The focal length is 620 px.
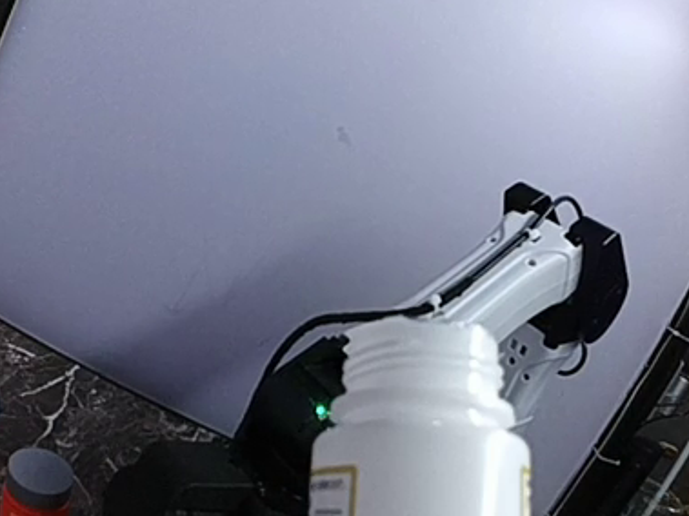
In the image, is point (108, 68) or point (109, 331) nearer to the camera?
point (108, 68)

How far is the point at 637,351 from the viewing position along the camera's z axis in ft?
2.531

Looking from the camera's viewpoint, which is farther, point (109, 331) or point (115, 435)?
point (109, 331)

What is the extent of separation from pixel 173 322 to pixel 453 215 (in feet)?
1.263

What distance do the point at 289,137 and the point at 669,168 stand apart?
1.580ft

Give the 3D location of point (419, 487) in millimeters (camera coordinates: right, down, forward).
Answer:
(9, 30, 78)

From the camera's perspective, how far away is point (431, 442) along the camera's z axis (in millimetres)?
81

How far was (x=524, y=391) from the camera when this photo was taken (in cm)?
50.1

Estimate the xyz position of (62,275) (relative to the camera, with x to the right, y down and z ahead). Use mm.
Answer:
(-385, 23, 795)

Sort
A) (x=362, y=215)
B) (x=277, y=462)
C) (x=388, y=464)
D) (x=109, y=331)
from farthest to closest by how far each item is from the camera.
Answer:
(x=109, y=331)
(x=362, y=215)
(x=277, y=462)
(x=388, y=464)

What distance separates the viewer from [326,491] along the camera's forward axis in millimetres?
84

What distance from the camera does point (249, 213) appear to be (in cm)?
76.2

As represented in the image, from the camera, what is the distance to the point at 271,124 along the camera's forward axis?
0.737 m

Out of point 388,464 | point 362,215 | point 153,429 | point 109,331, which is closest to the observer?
point 388,464

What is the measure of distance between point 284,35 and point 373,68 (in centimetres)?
11.4

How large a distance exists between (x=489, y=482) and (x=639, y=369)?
803 millimetres

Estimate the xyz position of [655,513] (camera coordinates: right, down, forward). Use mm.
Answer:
(476, 400, 829)

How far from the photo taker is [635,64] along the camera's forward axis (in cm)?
69.1

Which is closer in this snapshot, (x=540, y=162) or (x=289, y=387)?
(x=289, y=387)

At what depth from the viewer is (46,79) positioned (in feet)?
2.434

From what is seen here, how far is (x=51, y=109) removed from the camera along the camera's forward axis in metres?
0.750

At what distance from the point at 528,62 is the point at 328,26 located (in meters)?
0.243

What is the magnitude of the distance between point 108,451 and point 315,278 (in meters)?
0.325
